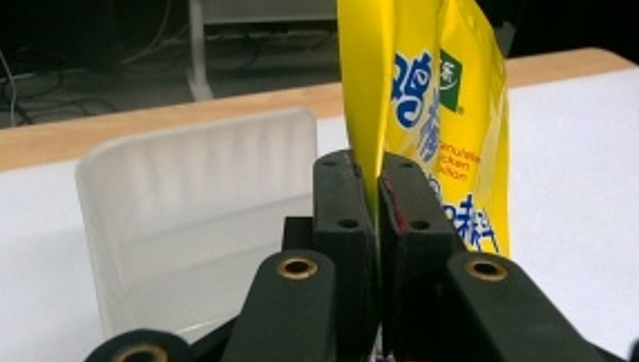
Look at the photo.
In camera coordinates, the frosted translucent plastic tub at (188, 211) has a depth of 268 millimeters.
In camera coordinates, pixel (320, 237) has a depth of 79 millimeters.
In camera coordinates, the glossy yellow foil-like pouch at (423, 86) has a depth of 133 millimeters.
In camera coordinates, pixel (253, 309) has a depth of 63 millimeters.
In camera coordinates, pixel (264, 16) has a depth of 1642 millimeters.
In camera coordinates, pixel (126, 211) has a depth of 245 millimeters.
